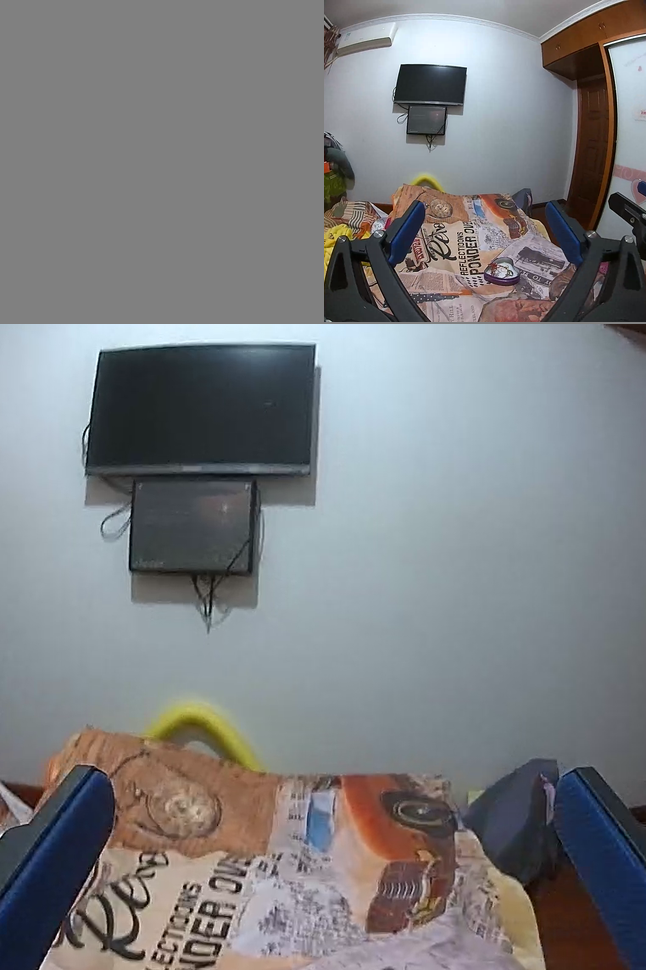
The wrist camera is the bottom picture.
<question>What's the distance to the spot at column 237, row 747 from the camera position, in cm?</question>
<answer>167.7</answer>
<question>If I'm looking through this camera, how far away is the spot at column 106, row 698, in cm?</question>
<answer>166.5</answer>
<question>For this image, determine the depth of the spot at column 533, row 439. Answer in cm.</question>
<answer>162.3</answer>
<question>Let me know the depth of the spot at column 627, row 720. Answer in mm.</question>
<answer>1789</answer>
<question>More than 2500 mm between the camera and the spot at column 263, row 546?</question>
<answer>No.</answer>
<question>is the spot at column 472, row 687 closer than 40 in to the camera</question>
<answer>No.</answer>
